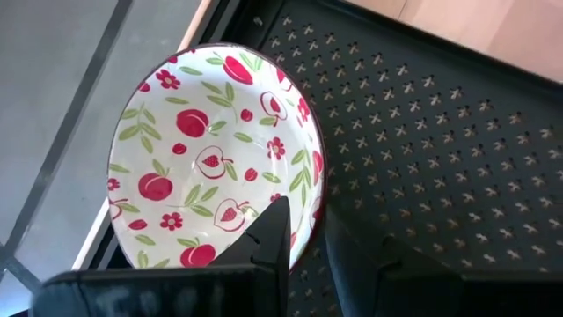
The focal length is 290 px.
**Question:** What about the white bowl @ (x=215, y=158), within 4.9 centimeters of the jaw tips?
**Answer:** No.

